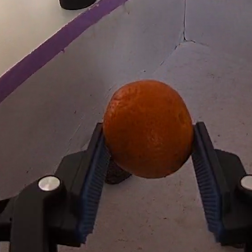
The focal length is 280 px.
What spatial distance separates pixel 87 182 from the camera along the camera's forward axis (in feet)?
0.276

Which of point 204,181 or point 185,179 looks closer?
point 204,181

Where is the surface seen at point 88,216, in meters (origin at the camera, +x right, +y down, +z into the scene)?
(-0.011, 0.027, 0.078)

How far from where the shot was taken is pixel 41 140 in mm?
221

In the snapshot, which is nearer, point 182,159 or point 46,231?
point 46,231

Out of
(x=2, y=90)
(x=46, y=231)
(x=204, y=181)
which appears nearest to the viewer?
(x=46, y=231)

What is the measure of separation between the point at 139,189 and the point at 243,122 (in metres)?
0.121

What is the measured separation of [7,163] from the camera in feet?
0.645

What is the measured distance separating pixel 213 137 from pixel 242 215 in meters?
0.195

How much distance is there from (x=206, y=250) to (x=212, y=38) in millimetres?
249

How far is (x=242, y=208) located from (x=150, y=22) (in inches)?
9.53

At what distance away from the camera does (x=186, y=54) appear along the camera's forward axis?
333 mm

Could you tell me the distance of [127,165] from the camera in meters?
0.108

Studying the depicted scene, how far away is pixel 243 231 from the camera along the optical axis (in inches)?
2.62

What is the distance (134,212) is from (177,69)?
17.7 cm

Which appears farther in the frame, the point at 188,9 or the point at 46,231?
the point at 188,9

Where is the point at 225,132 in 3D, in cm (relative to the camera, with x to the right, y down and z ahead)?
(9.6, 0.8, 25.9)

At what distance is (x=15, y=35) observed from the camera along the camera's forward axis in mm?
385

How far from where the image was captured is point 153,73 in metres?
0.320

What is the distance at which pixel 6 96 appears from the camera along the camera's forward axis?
0.173 meters

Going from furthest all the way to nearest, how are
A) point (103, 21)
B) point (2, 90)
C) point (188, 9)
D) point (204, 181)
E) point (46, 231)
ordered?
point (188, 9), point (103, 21), point (2, 90), point (204, 181), point (46, 231)

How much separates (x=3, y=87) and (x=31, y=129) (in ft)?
0.147

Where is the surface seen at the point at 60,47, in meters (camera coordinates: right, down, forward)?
(-0.050, -0.056, 0.197)
